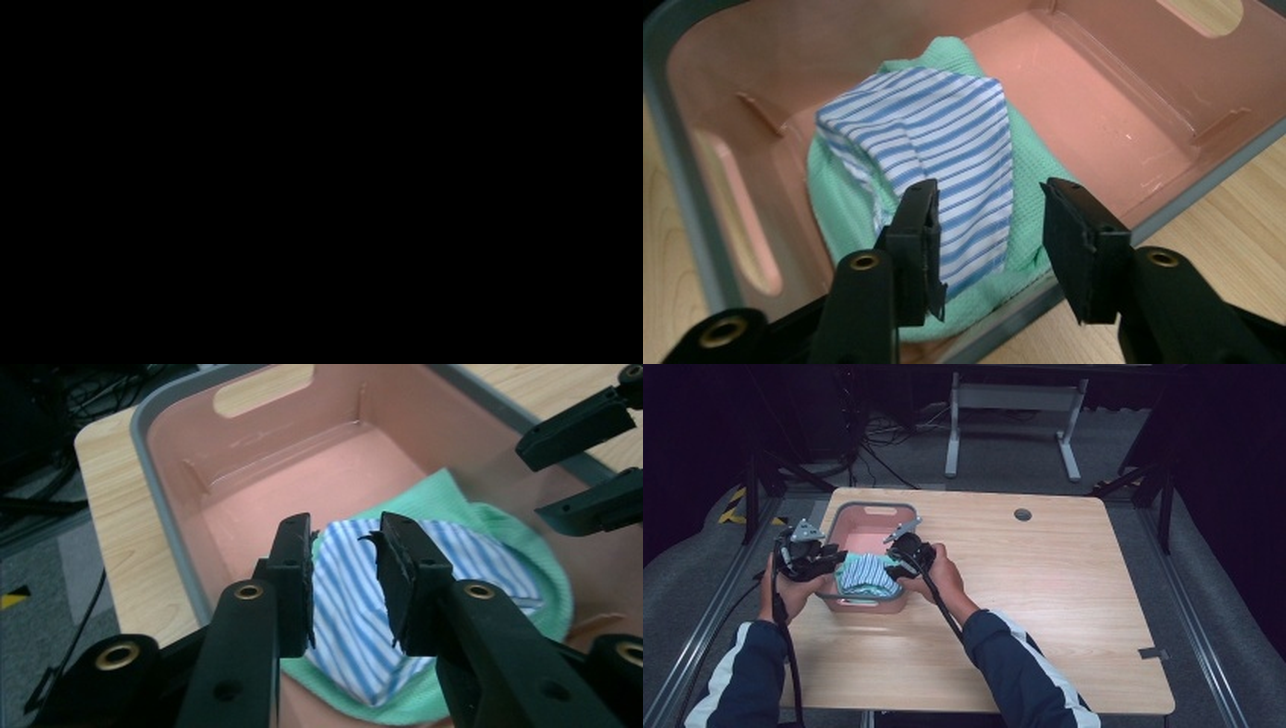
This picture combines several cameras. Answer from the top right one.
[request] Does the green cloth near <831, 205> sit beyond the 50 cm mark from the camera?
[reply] No
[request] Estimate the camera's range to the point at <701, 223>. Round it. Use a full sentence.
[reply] Measured from the camera, the point at <701, 223> is 10 cm away.
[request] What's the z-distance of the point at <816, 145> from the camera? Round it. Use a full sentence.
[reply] The point at <816, 145> is at a depth of 20 cm.
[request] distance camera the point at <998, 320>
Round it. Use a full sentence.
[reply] The point at <998, 320> lies at roughly 10 cm from the camera.
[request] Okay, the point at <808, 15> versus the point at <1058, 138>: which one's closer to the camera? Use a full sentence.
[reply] The point at <808, 15> and the point at <1058, 138> differ in depth, and the closer of them is the point at <808, 15>.
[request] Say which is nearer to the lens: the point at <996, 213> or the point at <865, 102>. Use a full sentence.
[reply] Comparing how far the point at <996, 213> and the point at <865, 102> are from the camera, the nearer is the point at <996, 213>.
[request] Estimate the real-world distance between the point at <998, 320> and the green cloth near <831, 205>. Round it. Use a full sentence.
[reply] In the real scene, the point at <998, 320> and the green cloth near <831, 205> are separated by 13 cm, point to point.
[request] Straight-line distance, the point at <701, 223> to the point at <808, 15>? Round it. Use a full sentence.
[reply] Measured point to point, the point at <701, 223> and the point at <808, 15> are 13 cm apart.
